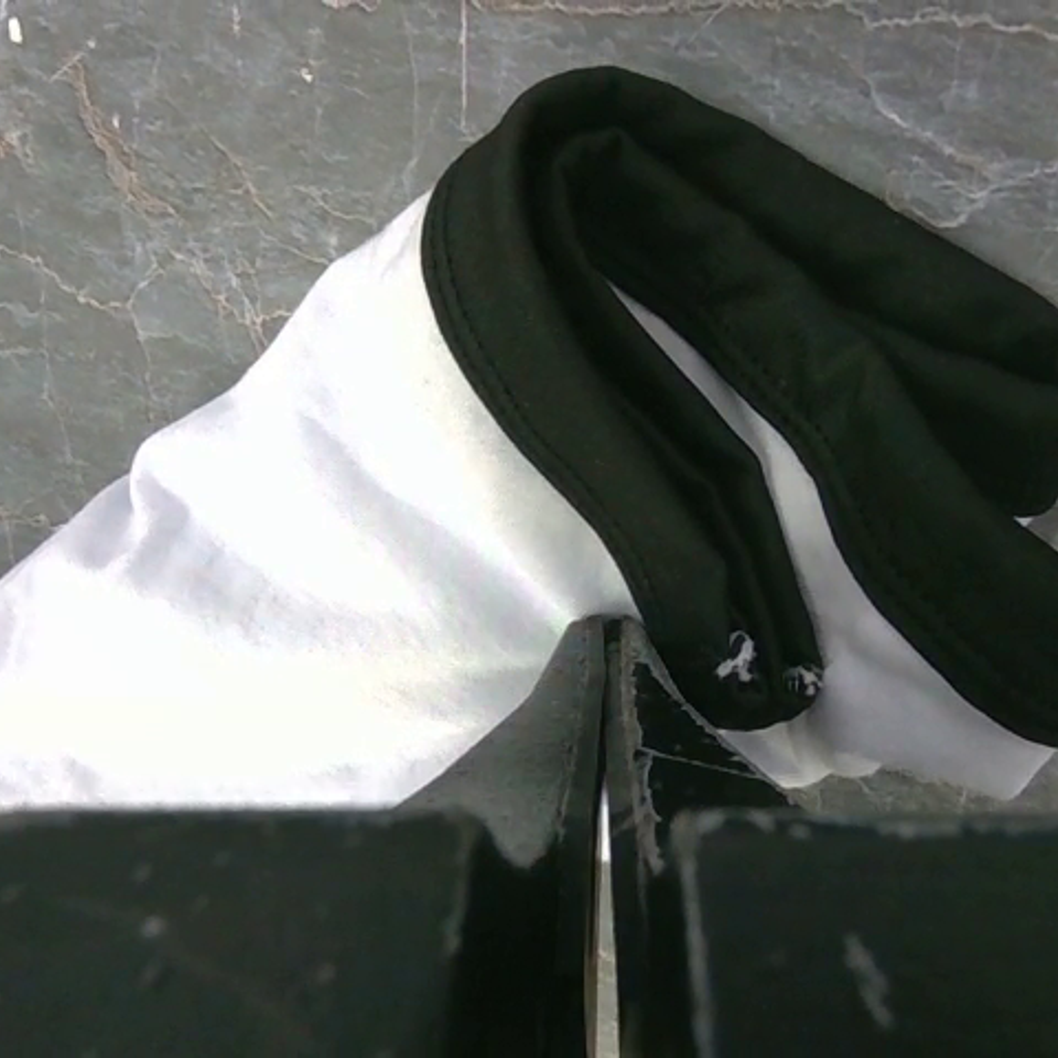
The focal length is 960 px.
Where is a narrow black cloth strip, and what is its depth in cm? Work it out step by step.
Pixel: (935, 391)
Edge pixels: (577, 70), (1044, 742)
Size in the image = sqrt((1044 - 577)^2 + (742 - 70)^2) = 818 px
Real size: about 11.5 cm
Depth = focal length * real size / size in the image = 960 * 11.5 / 818 = 13.5 cm
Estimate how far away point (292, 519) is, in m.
0.145
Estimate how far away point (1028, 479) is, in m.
0.133
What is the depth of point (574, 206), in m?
0.134
